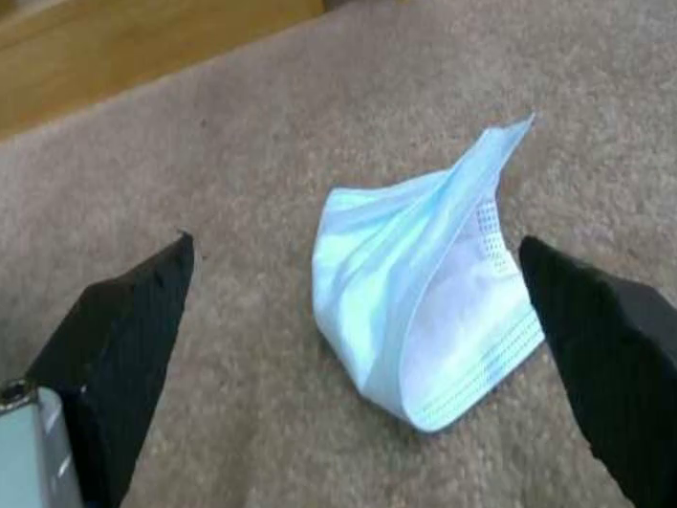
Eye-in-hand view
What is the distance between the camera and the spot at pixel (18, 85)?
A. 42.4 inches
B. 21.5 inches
B
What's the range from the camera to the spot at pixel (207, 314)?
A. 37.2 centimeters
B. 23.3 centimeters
B
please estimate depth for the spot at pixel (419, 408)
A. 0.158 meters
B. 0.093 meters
A
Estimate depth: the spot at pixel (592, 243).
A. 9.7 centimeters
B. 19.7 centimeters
B
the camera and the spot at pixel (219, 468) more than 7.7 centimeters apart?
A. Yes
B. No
A
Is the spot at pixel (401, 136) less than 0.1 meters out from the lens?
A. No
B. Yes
A
